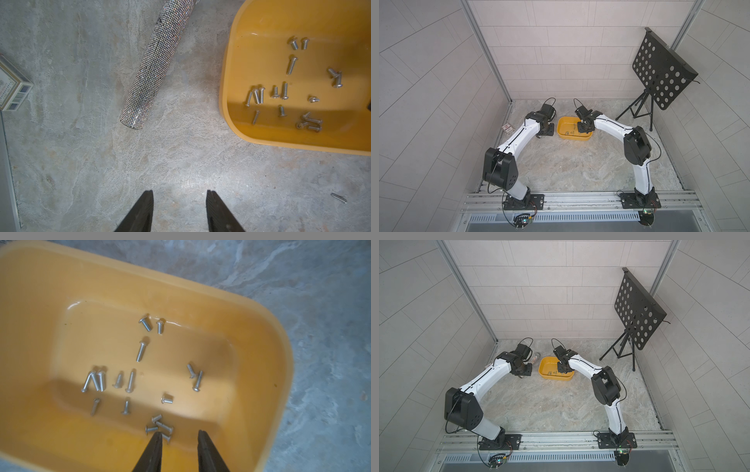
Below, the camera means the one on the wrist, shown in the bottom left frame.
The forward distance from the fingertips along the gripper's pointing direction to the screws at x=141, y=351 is 3.3 in.
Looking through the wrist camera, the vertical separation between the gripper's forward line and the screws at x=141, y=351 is 1.1 in up.
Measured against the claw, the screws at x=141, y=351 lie left.
